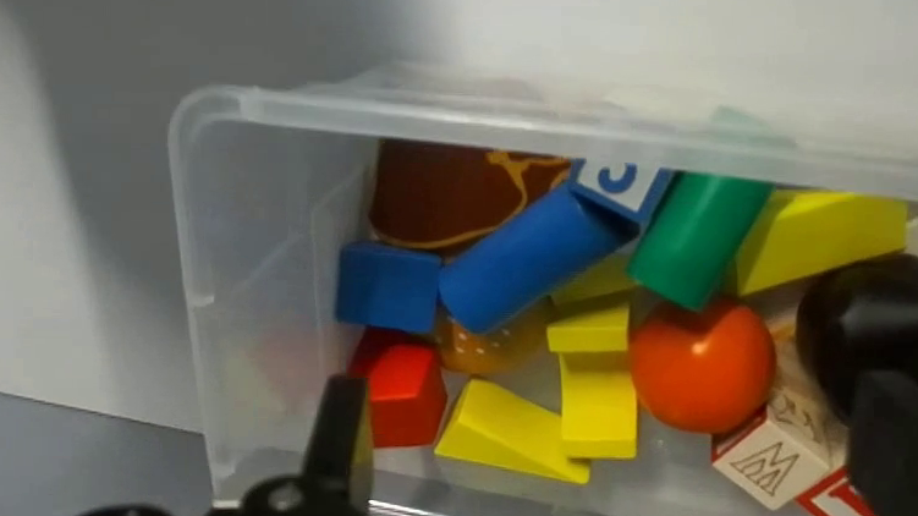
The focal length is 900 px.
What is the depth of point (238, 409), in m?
0.293
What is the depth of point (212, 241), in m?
0.255
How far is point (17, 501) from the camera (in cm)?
44.2
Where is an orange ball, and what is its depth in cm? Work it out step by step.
Pixel: (702, 352)
Endpoints: (632, 372), (774, 361)
Span in pixels = sqrt((774 - 632)^2 + (372 - 361)^2) = 142 px
True span: about 4.9 cm
Distance = focal length * true span / span in pixels = 900 * 4.9 / 142 = 31.1 cm
